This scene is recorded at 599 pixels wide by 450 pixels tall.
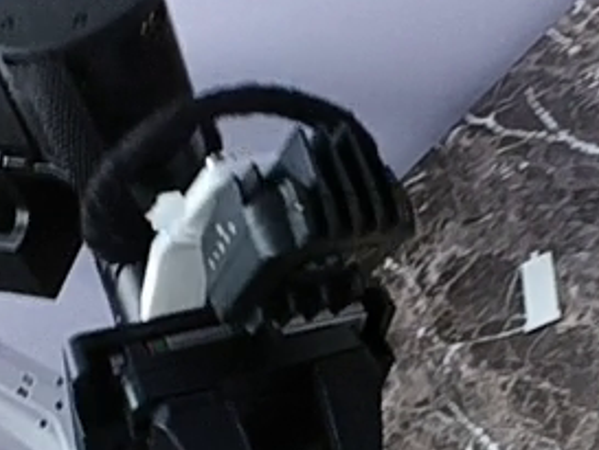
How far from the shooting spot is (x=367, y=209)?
0.485 ft

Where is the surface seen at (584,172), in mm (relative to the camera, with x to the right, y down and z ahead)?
(213, -42, 536)

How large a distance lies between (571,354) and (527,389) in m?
0.037

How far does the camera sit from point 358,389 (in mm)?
208

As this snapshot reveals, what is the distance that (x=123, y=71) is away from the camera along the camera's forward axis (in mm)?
213

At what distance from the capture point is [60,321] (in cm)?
73.9

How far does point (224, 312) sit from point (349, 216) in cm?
4.8

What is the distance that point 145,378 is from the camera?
0.191 metres

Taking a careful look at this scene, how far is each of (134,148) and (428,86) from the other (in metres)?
0.550

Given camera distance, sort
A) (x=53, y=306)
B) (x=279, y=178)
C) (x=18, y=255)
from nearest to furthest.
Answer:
1. (x=279, y=178)
2. (x=18, y=255)
3. (x=53, y=306)

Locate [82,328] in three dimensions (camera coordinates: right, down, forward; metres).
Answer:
(-0.224, 0.102, 0.748)

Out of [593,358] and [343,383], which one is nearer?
[343,383]

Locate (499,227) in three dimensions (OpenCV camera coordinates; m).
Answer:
(0.156, 0.001, 0.574)

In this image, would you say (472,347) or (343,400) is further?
(472,347)

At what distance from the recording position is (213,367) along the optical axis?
7.80 inches

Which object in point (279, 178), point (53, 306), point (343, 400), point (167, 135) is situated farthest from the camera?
point (53, 306)

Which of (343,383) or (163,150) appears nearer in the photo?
(343,383)

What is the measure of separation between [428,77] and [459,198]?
0.515 ft

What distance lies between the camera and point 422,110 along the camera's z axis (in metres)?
0.739

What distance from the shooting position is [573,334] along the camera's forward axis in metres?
0.457

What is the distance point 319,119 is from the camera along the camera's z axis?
157 millimetres

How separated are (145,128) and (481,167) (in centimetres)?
45.8

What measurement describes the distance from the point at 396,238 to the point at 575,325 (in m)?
0.345
